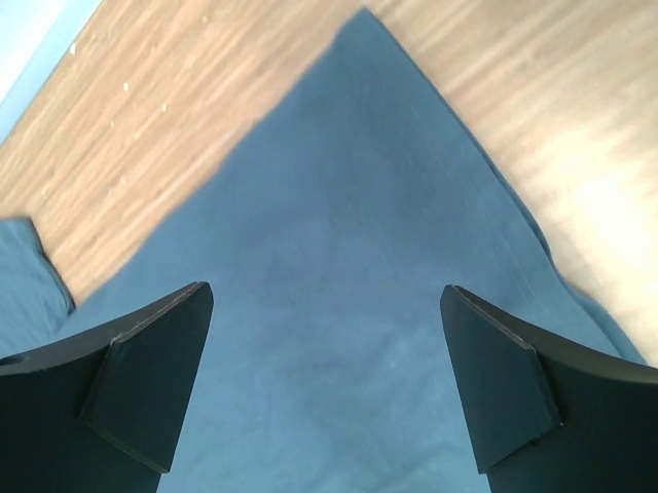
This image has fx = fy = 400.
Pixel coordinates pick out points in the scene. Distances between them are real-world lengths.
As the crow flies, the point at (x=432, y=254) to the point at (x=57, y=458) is 22 centimeters.
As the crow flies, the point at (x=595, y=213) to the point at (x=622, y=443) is 20 centimeters.
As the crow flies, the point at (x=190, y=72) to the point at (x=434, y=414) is 30 centimeters.
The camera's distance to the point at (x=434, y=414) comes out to 28 centimeters.
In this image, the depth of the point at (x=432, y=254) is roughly 26 centimeters.
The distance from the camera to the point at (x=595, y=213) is 22 centimeters.
